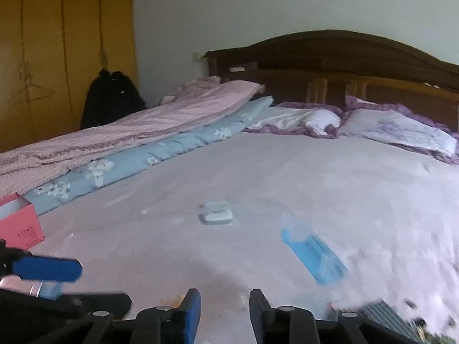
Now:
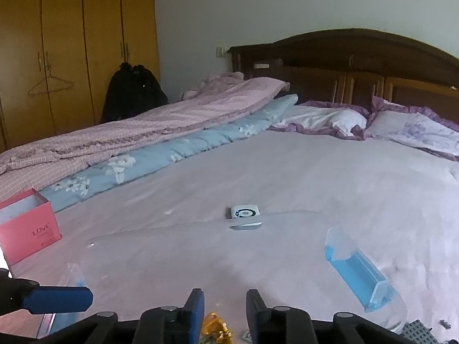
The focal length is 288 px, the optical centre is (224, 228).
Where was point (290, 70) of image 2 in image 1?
[265, 73]
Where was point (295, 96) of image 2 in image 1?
[270, 98]
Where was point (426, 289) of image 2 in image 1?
[393, 273]
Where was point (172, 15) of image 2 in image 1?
[150, 21]
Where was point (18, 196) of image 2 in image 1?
[3, 201]
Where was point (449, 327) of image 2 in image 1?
[415, 307]
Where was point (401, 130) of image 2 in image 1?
[375, 127]
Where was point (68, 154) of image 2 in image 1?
[49, 160]
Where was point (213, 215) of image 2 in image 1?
[187, 213]
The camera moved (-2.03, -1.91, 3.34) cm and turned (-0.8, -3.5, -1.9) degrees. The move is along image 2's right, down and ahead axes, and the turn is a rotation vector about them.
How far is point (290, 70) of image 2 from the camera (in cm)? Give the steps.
Match in image 1: (265, 73)
Lens distortion: too large to triangulate
Estimated depth: about 174.7 cm
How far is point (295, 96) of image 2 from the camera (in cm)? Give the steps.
Match in image 1: (270, 98)
Lens distortion: too large to triangulate
Estimated depth: about 167.0 cm
